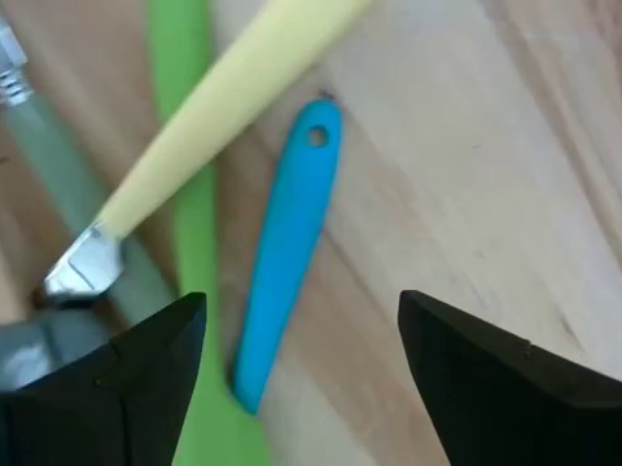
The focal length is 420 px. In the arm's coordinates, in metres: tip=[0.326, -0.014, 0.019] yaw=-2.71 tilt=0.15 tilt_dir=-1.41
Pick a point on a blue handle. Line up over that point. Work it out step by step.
Blue handle: pixel (284, 246)
Where the gripper would land: (294, 273)
Gap right in the picture ≈ -0.003 m
Gap up in the picture ≈ 0.009 m
Picture right, in the arm's axes = (cos(yaw), sin(yaw)) = (cos(-2.71), sin(-2.71)) = (-0.908, -0.418)
Picture up, in the arm's axes = (-sin(yaw), cos(yaw)) = (0.418, -0.908)
Move = gap right * picture right + gap up * picture up = -0.003 * (-0.908, -0.418) + 0.009 * (0.418, -0.908) = (0.006, -0.007) m
Goal = tip + move = (0.326, -0.014) + (0.006, -0.007) = (0.332, -0.021) m
Length of the move = sqrt(0.006^2 + (-0.007)^2) = 0.009 m
Lined up before the move (within 0.02 m)? 0.009 < 0.02, so yes
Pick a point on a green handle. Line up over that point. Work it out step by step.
Green handle: pixel (189, 194)
Where the gripper would land: (294, 273)
Gap right in the picture ≈ -0.032 m
Gap up in the picture ≈ 0.027 m
Picture right, in the arm's axes = (cos(yaw), sin(yaw)) = (cos(-2.71), sin(-2.71)) = (-0.908, -0.418)
Picture up, in the arm's axes = (-sin(yaw), cos(yaw)) = (0.418, -0.908)
Move = gap right * picture right + gap up * picture up = -0.032 * (-0.908, -0.418) + 0.027 * (0.418, -0.908) = (0.040, -0.011) m
Goal = tip + move = (0.326, -0.014) + (0.040, -0.011) = (0.366, -0.025) m
Length of the move = sqrt(0.040^2 + (-0.011)^2) = 0.041 m
Lined up before the move (within 0.02 m)? 0.041 >= 0.02, so no
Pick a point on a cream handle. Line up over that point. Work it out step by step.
Cream handle: pixel (226, 105)
Where the gripper would land: (294, 273)
Gap right in the picture ≈ -0.020 m
Gap up in the picture ≈ 0.050 m
Picture right, in the arm's axes = (cos(yaw), sin(yaw)) = (cos(-2.71), sin(-2.71)) = (-0.908, -0.418)
Picture up, in the arm's axes = (-sin(yaw), cos(yaw)) = (0.418, -0.908)
Move = gap right * picture right + gap up * picture up = -0.020 * (-0.908, -0.418) + 0.050 * (0.418, -0.908) = (0.039, -0.037) m
Goal = tip + move = (0.326, -0.014) + (0.039, -0.037) = (0.365, -0.051) m
Length of the move = sqrt(0.039^2 + (-0.037)^2) = 0.054 m
Lined up before the move (within 0.02 m)? 0.054 >= 0.02, so no
